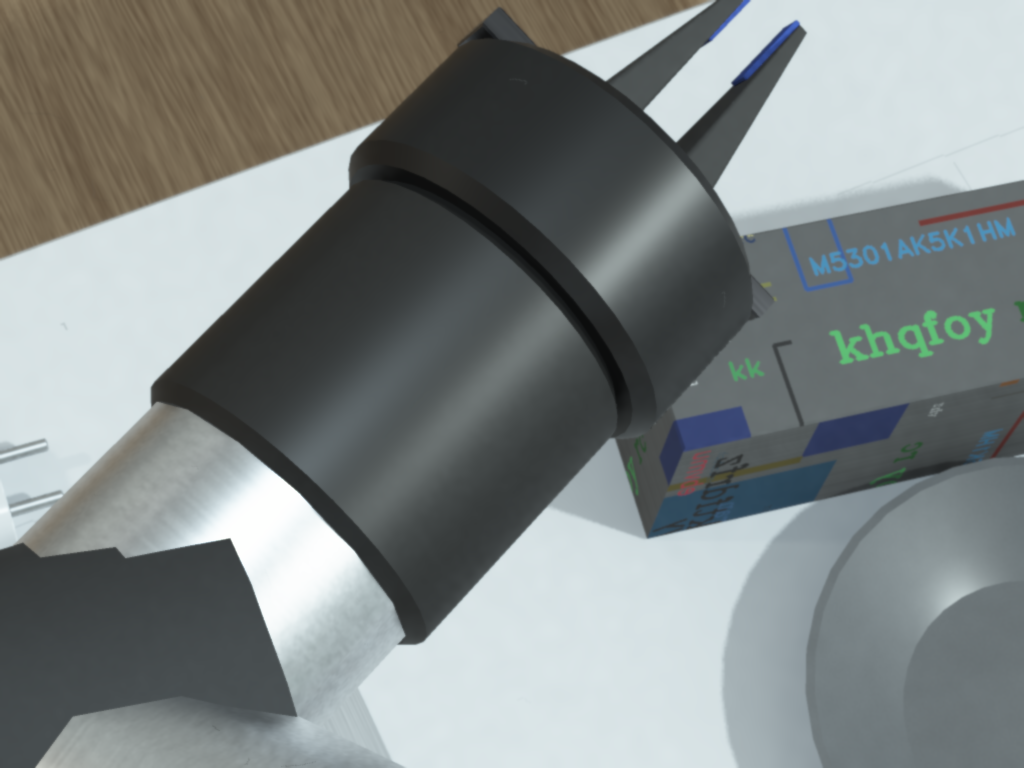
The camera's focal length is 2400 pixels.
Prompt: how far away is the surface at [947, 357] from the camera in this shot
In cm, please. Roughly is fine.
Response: Roughly 76 centimeters.

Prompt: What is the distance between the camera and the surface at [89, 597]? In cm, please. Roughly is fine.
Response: Roughly 43 centimeters.

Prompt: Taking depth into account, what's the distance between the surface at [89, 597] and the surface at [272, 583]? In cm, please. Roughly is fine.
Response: Roughly 3 centimeters.

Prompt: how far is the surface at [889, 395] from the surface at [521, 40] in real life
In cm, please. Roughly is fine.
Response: Roughly 28 centimeters.

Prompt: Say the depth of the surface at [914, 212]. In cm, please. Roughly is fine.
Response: Roughly 78 centimeters.

